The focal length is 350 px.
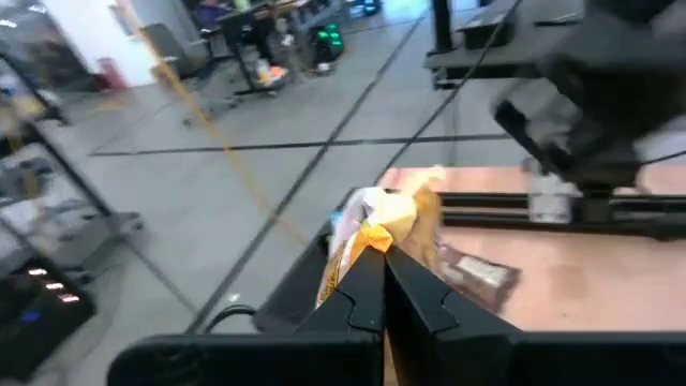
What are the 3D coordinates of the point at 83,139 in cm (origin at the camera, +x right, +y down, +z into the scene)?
(-370.6, -79.8, 484.6)

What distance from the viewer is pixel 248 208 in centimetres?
246.8

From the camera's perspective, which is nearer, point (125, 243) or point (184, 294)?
point (184, 294)

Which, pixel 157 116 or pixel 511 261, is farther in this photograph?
pixel 157 116

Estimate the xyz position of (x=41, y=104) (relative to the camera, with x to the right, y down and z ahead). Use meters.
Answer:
(-1.807, -0.546, 2.039)

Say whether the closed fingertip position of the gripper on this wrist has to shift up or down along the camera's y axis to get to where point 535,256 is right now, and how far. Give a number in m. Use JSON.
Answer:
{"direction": "down", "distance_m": 0.072}

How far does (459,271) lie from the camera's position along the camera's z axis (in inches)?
20.03

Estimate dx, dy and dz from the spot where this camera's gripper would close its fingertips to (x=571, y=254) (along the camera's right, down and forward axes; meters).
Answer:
(0.321, 0.066, 0.394)

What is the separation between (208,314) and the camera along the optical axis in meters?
1.767

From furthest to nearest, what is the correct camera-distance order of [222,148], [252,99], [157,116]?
[157,116] → [252,99] → [222,148]

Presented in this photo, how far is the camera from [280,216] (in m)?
2.282

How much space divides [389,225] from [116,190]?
3951 millimetres

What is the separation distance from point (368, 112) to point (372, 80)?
0.759m

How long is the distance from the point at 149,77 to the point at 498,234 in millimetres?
6030

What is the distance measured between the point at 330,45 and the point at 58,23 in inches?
150.59

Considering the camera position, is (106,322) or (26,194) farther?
(26,194)

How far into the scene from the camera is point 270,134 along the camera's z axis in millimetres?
3383

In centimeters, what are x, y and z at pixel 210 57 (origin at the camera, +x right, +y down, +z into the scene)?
(-178.4, -183.8, 455.9)

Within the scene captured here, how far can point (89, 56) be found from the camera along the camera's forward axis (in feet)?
16.533

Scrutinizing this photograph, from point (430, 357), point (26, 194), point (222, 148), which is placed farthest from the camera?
point (222, 148)

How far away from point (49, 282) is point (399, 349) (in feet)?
8.185

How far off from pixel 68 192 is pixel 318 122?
228.3 cm

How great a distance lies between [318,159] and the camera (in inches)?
107.00

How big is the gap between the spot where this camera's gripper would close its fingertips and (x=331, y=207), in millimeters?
2098

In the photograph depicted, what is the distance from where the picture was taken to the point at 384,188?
28.34 inches

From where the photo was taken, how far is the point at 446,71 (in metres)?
0.903

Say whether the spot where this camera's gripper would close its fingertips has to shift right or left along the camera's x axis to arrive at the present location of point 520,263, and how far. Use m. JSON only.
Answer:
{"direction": "right", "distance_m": 0.252}
